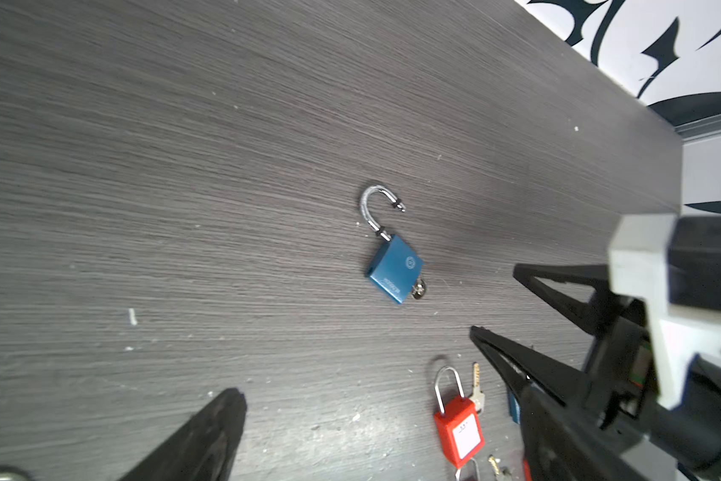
fingers to the blue padlock at <394, 269> how far
I need it in cm. Return JSON. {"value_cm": 15.5}
How much up or down, in end-effector terms, separates the jaws' aim from the bare shackle at <374, 188>? I need it in cm. Return JSON. Positive means up. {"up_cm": 1.4}
Which way is the white label at <467, 436>, left or right of the gripper jaws? Return JSON. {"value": "right"}
My fingers vs the key at <476, 397>: how far apart, left to right? I need it in cm. Return JSON. Positive means left. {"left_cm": -10.8}
How much more forward travel do the fingers need to be level with the bare shackle at <374, 188>? I need it in cm. Return JSON. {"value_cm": 18.7}
Along the approach direction, how far is the key at <476, 397> past the fingertips? I need it in cm. Return JSON. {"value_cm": 14.2}
